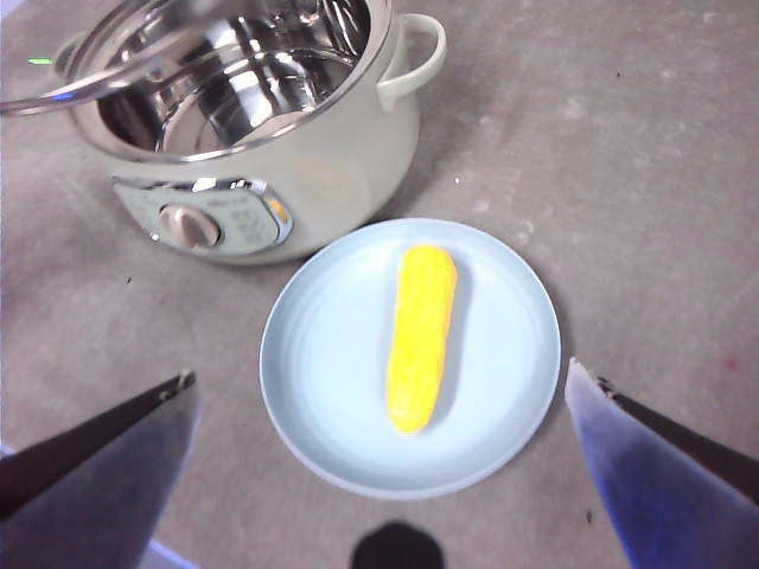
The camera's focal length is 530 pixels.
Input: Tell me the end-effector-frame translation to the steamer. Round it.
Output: left by 4 cm, up by 2 cm and forward by 24 cm
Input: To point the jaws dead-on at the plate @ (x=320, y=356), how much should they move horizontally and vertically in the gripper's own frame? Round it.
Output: left by 5 cm and down by 11 cm
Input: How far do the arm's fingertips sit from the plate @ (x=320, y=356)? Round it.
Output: approx. 25 cm
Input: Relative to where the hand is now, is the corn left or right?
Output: right
